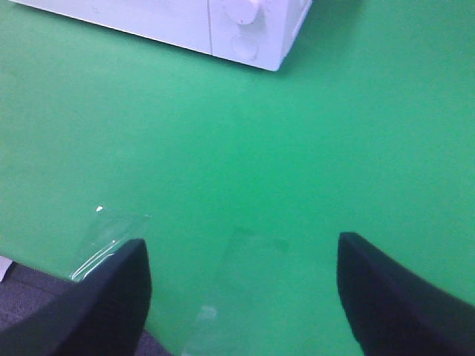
**From fingertips to the microwave located at <253, 33>, what's the distance?
A) 21.4cm B) 36.1cm C) 12.7cm**
B

**For a student exercise: find the displacement, in the gripper frame, from the fingertips to the round button located at <243, 11>.
A) 1.2cm right, 8.3cm up, 32.6cm forward B) 1.2cm right, 8.3cm down, 32.6cm forward**
A

